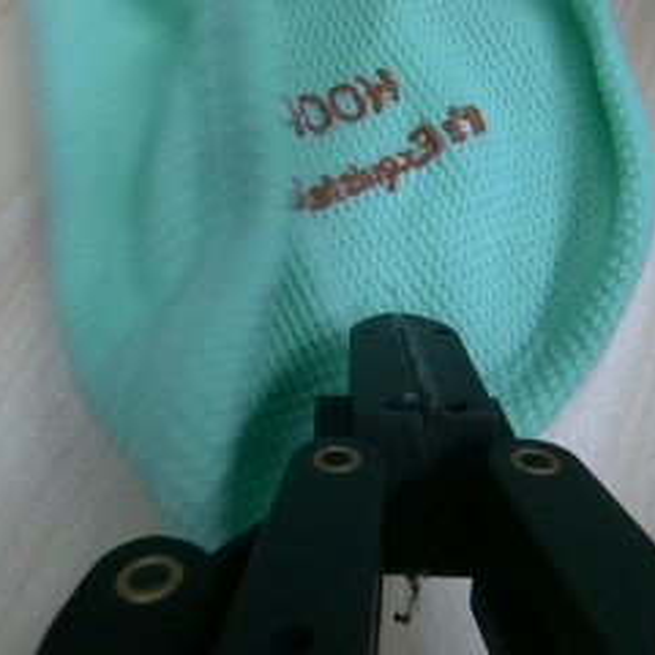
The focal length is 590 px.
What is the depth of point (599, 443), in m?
0.12
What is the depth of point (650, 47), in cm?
14.6
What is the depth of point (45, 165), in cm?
11.7
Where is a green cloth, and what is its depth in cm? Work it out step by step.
Pixel: (339, 206)
Edges: (55, 280), (652, 220)
Size in the image = sqrt((652 - 55)^2 + (280 - 220)^2) = 600 px
True size: about 12.1 cm
Distance from the camera = focal length * true size / size in the image = 590 * 12.1 / 600 = 11.9 cm
